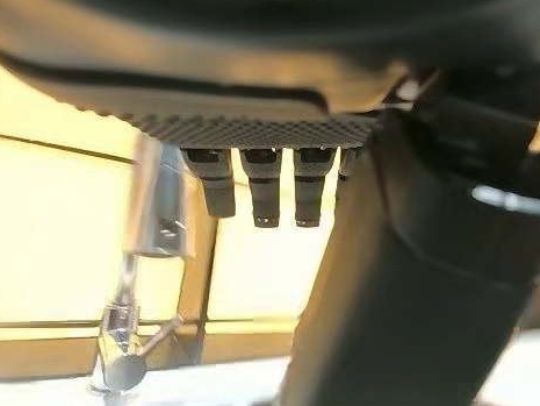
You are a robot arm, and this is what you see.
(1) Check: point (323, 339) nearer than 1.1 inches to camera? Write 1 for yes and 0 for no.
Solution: 0
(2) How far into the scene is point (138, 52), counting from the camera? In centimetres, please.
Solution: 5.1
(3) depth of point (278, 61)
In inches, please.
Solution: 2.0
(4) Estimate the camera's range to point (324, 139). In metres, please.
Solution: 0.083
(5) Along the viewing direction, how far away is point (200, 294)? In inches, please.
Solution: 22.2
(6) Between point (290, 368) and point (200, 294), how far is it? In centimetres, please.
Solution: 51.1
